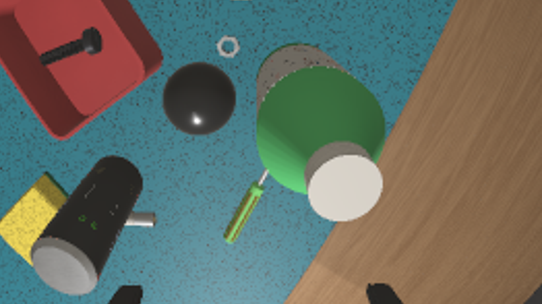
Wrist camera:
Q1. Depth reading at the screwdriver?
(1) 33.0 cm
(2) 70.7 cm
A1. 1

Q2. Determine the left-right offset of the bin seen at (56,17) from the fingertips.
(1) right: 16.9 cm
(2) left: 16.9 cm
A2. 2

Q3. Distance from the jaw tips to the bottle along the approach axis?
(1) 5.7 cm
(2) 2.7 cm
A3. 1

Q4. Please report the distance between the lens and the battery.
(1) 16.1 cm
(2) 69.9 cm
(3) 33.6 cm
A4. 3

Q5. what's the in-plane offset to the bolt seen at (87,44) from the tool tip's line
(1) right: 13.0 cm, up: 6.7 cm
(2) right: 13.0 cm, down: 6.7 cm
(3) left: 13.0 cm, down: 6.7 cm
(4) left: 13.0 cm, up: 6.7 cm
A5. 4

